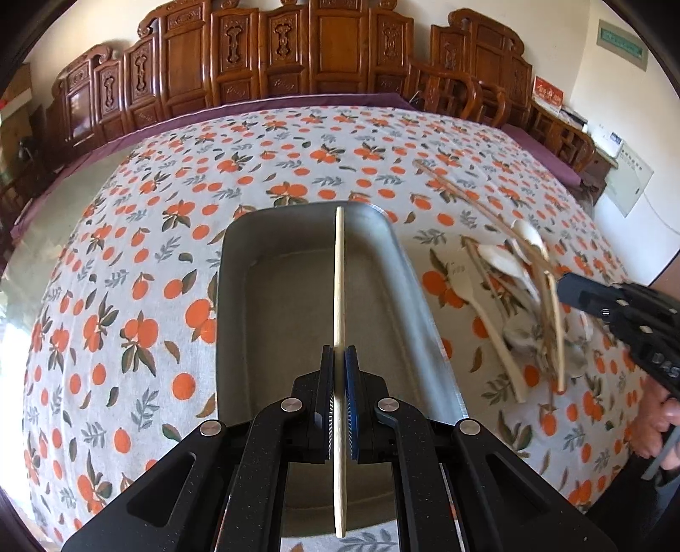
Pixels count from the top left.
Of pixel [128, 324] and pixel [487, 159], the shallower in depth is pixel [128, 324].
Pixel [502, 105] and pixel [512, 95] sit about 31.1 inches from each other.
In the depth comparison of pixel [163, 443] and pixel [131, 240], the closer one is pixel [163, 443].
